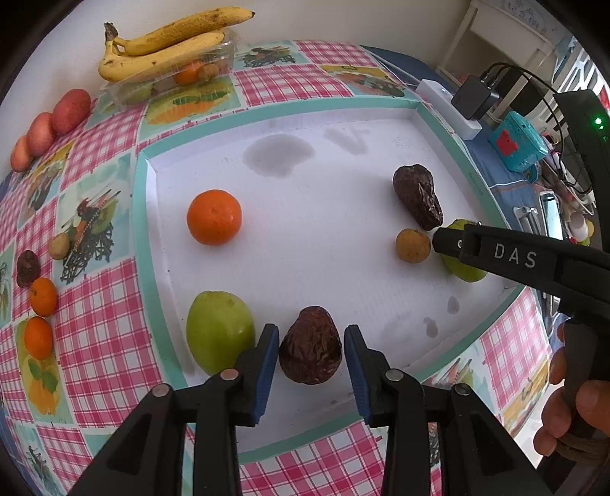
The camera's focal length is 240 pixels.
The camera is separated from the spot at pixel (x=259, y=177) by 17.2 centimetres.
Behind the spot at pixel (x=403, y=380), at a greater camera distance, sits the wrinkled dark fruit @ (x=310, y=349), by 4.0 centimetres.
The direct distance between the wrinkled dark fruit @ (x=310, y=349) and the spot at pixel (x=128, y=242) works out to 16.3 centimetres.
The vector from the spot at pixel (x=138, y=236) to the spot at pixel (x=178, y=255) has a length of 3.3 centimetres.
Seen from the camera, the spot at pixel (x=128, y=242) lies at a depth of 14.7 centimetres.
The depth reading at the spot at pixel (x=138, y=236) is 12.3 centimetres.
